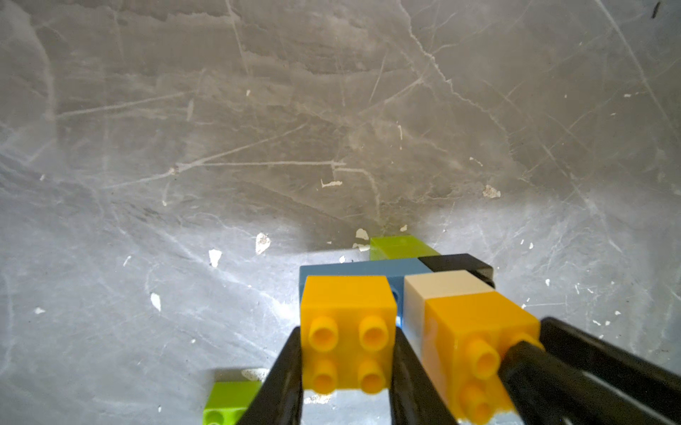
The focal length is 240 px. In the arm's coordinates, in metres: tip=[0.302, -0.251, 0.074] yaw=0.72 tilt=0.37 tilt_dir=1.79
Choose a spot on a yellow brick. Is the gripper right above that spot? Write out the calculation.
Yellow brick: pixel (348, 307)
Going straight down, the gripper lands at: (342, 340)
Offset right in the picture: about -0.001 m
Offset up in the picture: about 0.021 m
Picture right, in the arm's axes = (cos(yaw), sin(yaw)) = (cos(0.72), sin(0.72)) = (0.752, 0.659)
Picture up, in the arm's axes = (-sin(yaw), cos(yaw)) = (-0.659, 0.752)
Move = offset right * picture right + offset up * picture up = -0.001 * (0.752, 0.659) + 0.021 * (-0.659, 0.752) = (-0.015, 0.015) m
Goal = tip + move = (0.302, -0.251) + (-0.015, 0.015) = (0.287, -0.236) m
Length of the move = sqrt((-0.015)^2 + 0.015^2) = 0.021 m
Lined up (within 0.02 m)? 0.021 >= 0.02, so no
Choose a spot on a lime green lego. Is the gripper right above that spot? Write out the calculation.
Lime green lego: pixel (230, 399)
Going straight down, the gripper lands at: (342, 340)
Offset right in the picture: about -0.062 m
Offset up in the picture: about -0.072 m
Picture right, in the arm's axes = (cos(yaw), sin(yaw)) = (cos(0.72), sin(0.72)) = (0.752, 0.659)
Picture up, in the arm's axes = (-sin(yaw), cos(yaw)) = (-0.659, 0.752)
Move = offset right * picture right + offset up * picture up = -0.062 * (0.752, 0.659) + (-0.072) * (-0.659, 0.752) = (0.001, -0.095) m
Goal = tip + move = (0.302, -0.251) + (0.001, -0.095) = (0.303, -0.346) m
Length of the move = sqrt(0.001^2 + (-0.095)^2) = 0.095 m
Lined up (within 0.02 m)? 0.095 >= 0.02, so no
